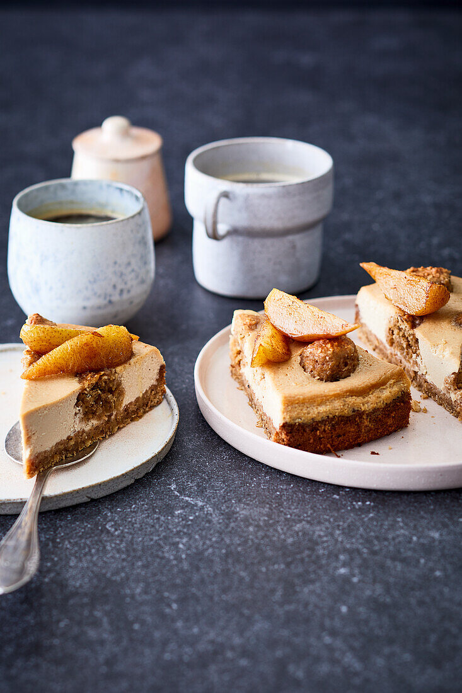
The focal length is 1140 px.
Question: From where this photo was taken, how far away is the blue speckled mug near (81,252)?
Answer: 65.6 centimetres

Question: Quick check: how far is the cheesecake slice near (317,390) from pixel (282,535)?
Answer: 7.7 centimetres

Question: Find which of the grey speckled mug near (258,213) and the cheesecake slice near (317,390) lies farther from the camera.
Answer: the grey speckled mug

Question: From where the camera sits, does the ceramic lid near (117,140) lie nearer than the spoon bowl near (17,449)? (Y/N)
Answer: N

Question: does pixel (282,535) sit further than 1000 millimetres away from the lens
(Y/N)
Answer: N

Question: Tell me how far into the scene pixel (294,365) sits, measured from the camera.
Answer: 59.2 centimetres

